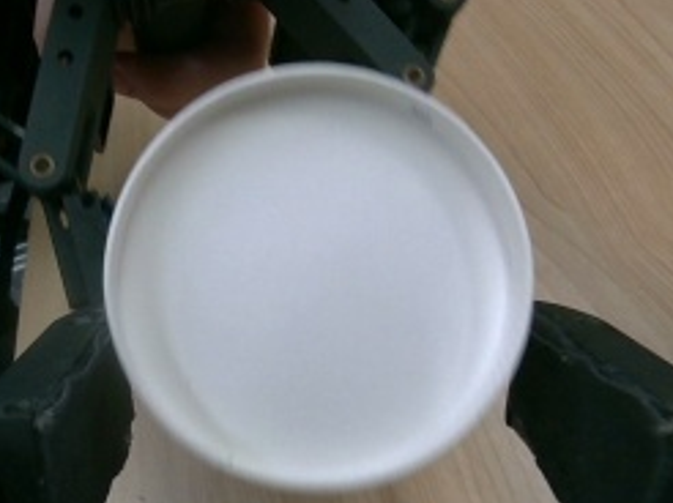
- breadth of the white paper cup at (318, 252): 2 inches.
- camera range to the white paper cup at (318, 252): 3 inches.
